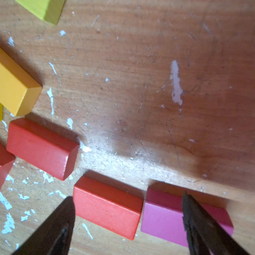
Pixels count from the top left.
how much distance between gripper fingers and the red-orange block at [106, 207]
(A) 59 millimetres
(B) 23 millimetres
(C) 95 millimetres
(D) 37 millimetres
D
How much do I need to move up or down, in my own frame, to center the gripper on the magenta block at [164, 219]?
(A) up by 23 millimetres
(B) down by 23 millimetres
B
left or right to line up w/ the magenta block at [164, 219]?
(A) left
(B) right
B
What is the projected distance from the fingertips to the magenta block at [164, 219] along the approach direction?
5 millimetres
